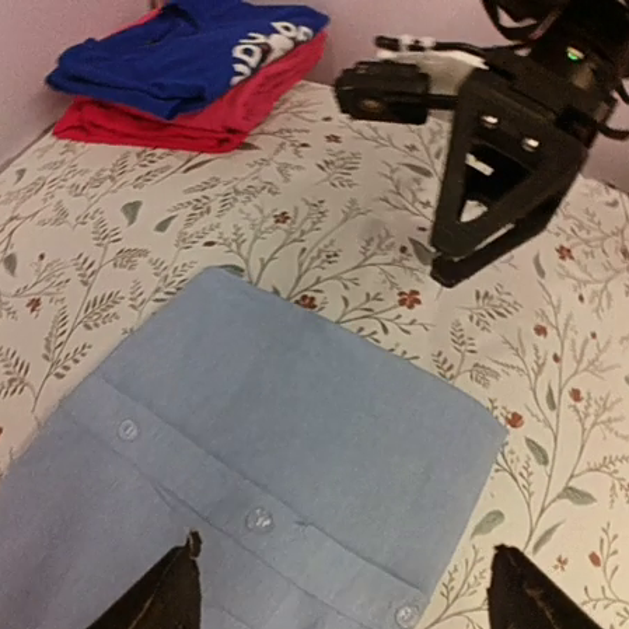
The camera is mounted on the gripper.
If only the left half of the picture were blacked out, would the floral table cover located at x=568, y=336 be mostly blacked out too? Return JSON.
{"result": "no"}
Turning the image 90 degrees clockwise, in which half would the floral table cover located at x=568, y=336 land, bottom or top? Return JSON.
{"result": "bottom"}
